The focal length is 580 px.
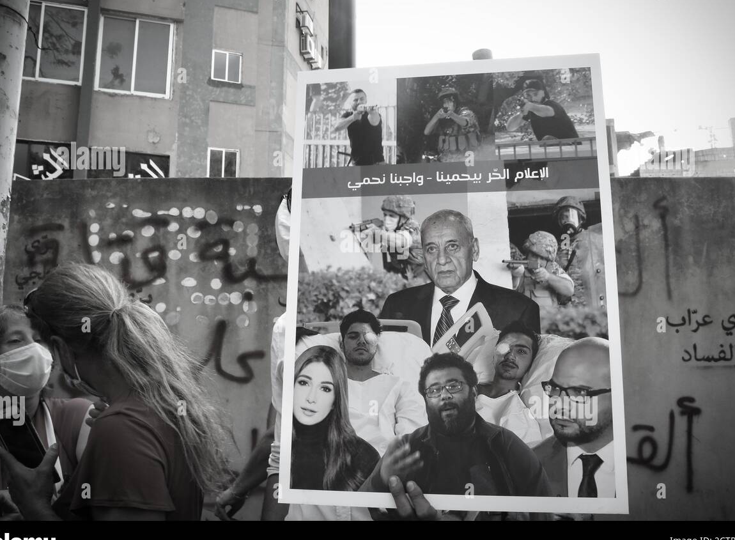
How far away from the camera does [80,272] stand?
77.4 inches

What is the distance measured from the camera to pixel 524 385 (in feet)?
6.09

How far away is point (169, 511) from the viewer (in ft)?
5.39

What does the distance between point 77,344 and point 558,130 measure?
1716 mm

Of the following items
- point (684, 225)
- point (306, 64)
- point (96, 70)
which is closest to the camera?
point (684, 225)

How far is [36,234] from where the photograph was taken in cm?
351

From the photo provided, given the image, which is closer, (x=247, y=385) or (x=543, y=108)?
(x=543, y=108)

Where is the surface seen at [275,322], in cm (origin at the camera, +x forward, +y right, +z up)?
(335, -53, -30)

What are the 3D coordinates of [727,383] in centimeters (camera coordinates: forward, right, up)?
(316, 196, -62)

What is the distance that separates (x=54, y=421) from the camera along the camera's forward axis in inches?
104

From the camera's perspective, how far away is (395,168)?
2.03 metres

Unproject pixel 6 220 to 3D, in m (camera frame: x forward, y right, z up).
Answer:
(2.72, -1.67, 0.23)

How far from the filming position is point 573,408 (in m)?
1.82

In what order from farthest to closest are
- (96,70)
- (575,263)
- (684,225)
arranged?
(96,70), (684,225), (575,263)

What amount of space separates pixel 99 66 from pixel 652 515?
416 inches

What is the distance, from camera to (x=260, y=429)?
3266 mm

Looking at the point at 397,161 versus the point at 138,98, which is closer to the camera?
the point at 397,161

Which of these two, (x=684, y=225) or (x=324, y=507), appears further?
(x=684, y=225)

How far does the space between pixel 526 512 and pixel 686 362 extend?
176cm

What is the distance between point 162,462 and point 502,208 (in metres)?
1.31

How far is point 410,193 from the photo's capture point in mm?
2003

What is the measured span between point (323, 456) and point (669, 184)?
2586 millimetres

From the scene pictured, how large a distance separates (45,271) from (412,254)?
2554 millimetres
